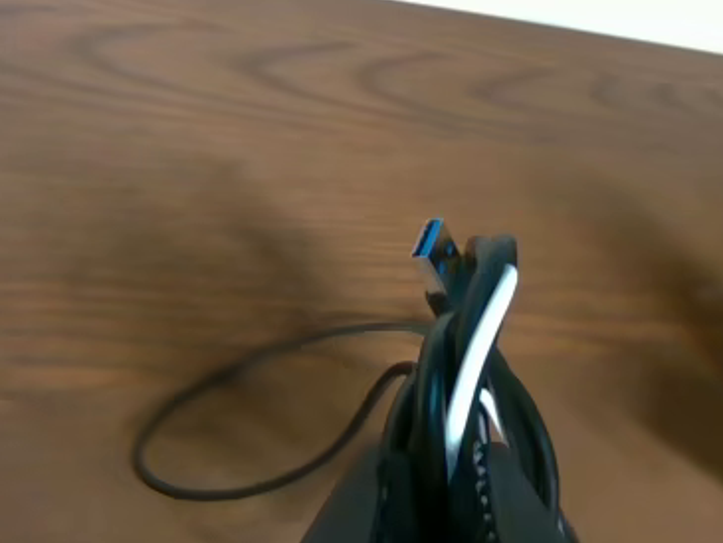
The 3D distance between the spot at pixel x=624, y=232 and the spot at pixel x=4, y=530 comes to 456 mm.
A straight line from the spot at pixel x=353, y=22 to the spot at pixel x=145, y=256 would be 282 mm long.
The z-distance from the camera to the spot at pixel x=4, y=530 is 309 mm.
The estimated depth of the spot at pixel x=145, y=256 from the camera is 391 mm.
